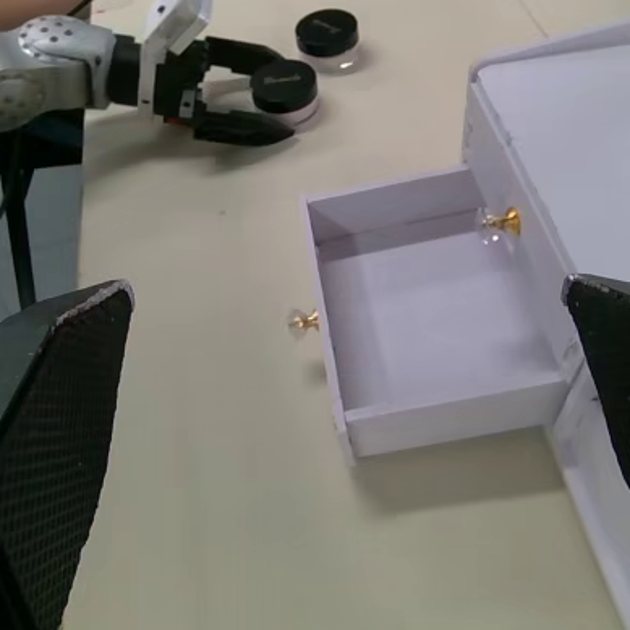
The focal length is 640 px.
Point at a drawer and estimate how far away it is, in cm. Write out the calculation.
Pixel: (439, 355)
Opposite edges: (410, 178), (457, 438)
Apparent span = √((457 - 410)² + (438 - 178)²) = 264 px
Physical span ≈ 14.7 cm
Distance from the camera = focal length · physical span / apparent span = 640 · 14.7 / 264 = 35.6 cm
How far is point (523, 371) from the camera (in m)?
0.34
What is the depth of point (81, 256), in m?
0.46
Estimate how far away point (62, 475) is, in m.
0.07
